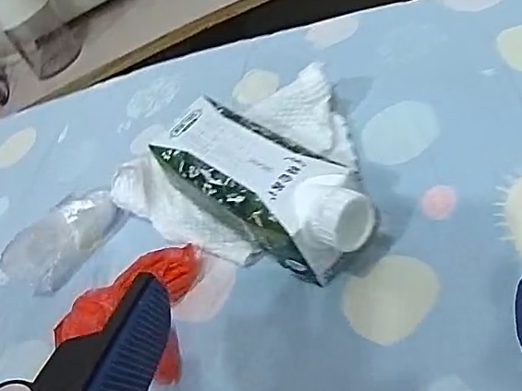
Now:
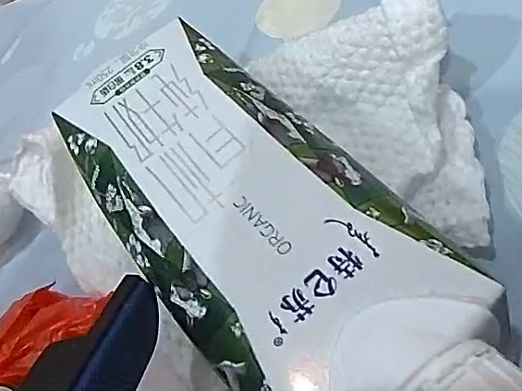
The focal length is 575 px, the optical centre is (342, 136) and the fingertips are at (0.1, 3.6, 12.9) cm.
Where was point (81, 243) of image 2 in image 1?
[163, 215]
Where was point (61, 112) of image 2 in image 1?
[154, 143]
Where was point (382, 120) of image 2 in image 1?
[305, 131]
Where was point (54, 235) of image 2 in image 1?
[143, 216]
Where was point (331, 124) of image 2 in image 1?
[282, 137]
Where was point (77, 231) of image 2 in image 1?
[159, 209]
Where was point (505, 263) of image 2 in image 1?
[366, 179]
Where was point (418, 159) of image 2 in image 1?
[323, 144]
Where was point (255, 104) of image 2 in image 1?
[248, 125]
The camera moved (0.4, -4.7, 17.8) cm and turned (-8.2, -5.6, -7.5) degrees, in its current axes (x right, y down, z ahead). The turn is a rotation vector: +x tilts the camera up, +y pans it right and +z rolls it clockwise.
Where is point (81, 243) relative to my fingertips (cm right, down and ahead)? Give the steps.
In image 1: (163, 215)
Lens distortion: large, but it mostly cancels out here
Corrected for the turn = (163, 215) rotated by (8.2, 5.6, 7.5) degrees = (221, 112)
Parallax in x = 221 − 81 = 140 px
Pixels from centre = 221 − 342 = -121 px
Depth = (focal length × move right − pixels from centre × move ahead) ÷ parallax = (575 × 0.4 − (-121) × 17.8) ÷ 140 = (230 − (-2153.8)) ÷ 140 = 2383.8 ÷ 140 = 17.0 cm
Right of the camera ≈ -8.4 cm
Down from the camera ≈ 3.5 cm
From the fingertips = (right, down, depth) − fingertips = (-8.4, 3.5, 17.0) − (0.1, 3.6, 12.9) = (-8.5, -0.1, 4.1) cm
Is that point where the fingertips would close? no
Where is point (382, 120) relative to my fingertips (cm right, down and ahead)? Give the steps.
In image 1: (305, 131)
Lens distortion: small
Corrected for the turn = (305, 131) rotated by (8.2, 5.6, 7.5) degrees = (368, 47)
Parallax in y = 47 − 120 = -73 px
Pixels from centre = 47 − 136 = -89 px
Depth = (focal length × move down − pixels from centre × move ahead) ÷ parallax = (575 × (-4.7) − (-89) × 17.8) ÷ (-73) = (-2702.5 − (-1584.2)) ÷ (-73) = -1118.3 ÷ (-73) = 15.3 cm
Right of the camera = (x − centre x) × depth ÷ focal length = (382 − 342) × 15.3 ÷ 575 = 1.1 cm
Down from the camera = (y − centre y) × depth ÷ focal length = (120 − 136) × 15.3 ÷ 575 = -0.4 cm
From the fingertips = (right, down, depth) − fingertips = (1.1, -0.4, 15.3) − (0.1, 3.6, 12.9) = (1.0, -4.0, 2.4) cm
Is that point where the fingertips would close? no
